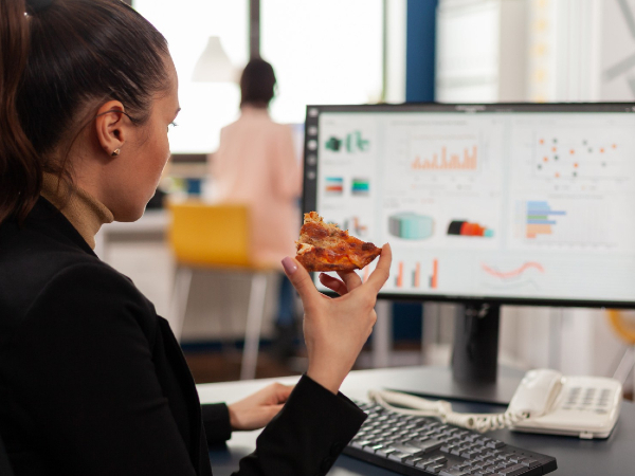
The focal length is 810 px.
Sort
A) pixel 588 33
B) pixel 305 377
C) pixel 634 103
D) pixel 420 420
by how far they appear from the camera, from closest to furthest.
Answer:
pixel 305 377
pixel 420 420
pixel 634 103
pixel 588 33

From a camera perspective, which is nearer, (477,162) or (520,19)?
(477,162)

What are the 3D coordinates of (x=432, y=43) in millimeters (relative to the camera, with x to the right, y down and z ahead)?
(712, -1205, 5060)

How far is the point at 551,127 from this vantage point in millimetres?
1234

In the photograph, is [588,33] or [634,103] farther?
[588,33]

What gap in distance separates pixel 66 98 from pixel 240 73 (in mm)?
3426

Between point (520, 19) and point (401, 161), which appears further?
point (520, 19)

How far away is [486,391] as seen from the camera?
1.24m

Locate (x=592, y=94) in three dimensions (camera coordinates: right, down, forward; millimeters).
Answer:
(1198, -626, 3564)

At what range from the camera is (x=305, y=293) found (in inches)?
30.4

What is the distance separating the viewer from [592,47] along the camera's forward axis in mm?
3590

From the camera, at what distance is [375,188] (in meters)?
1.29

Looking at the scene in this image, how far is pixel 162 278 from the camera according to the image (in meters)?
3.98

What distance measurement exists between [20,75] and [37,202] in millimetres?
115

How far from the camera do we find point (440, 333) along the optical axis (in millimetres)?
4306

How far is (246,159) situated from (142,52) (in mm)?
3038

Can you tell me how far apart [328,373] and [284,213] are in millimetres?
3091

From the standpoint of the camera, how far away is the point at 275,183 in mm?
3829

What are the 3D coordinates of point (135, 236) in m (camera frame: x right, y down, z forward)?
(-0.91, -0.01, 4.08)

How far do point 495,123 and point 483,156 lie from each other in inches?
2.1

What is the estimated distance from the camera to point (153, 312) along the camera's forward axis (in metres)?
0.72

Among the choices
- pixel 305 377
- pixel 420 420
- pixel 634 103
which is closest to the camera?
pixel 305 377

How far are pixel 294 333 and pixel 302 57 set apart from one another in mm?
1742
